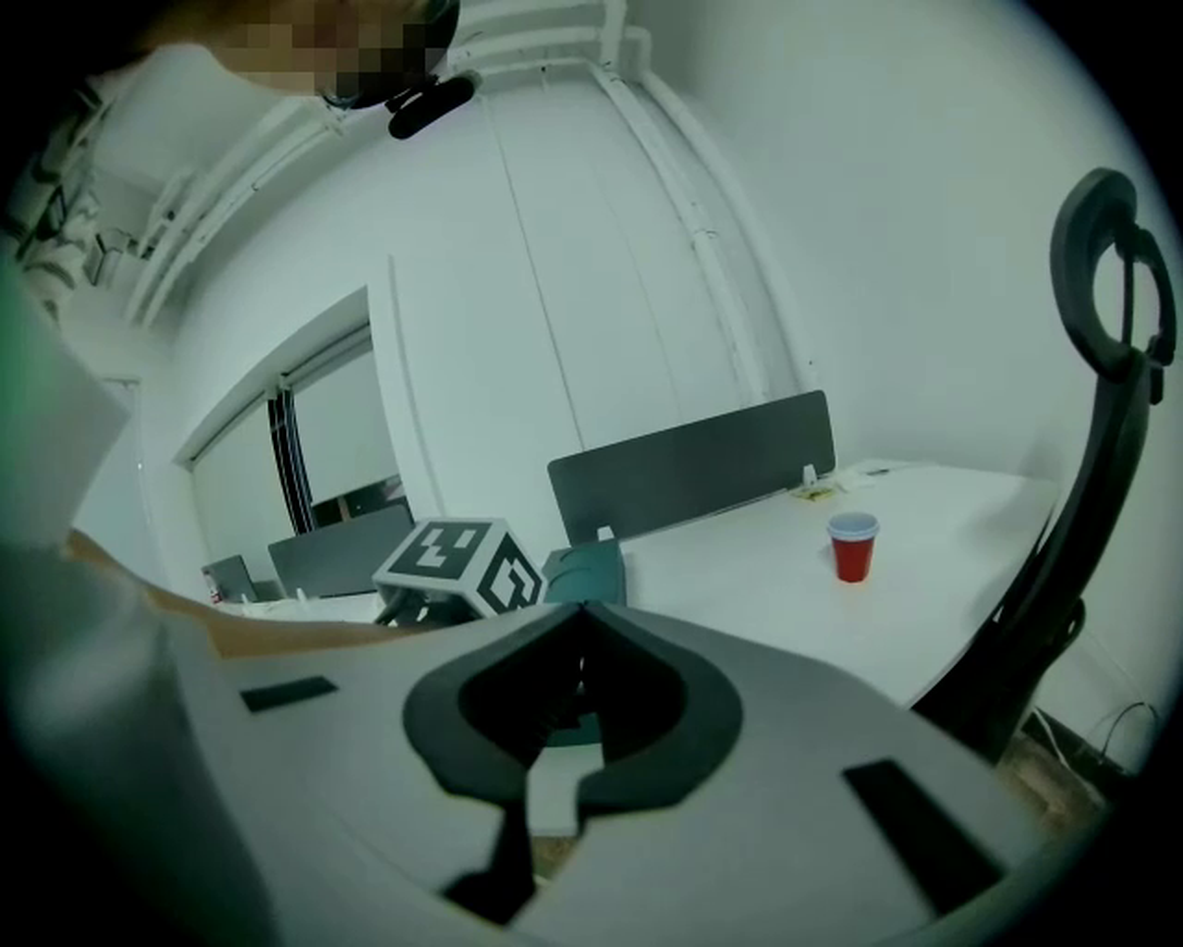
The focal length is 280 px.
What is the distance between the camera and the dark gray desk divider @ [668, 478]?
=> 0.69 m
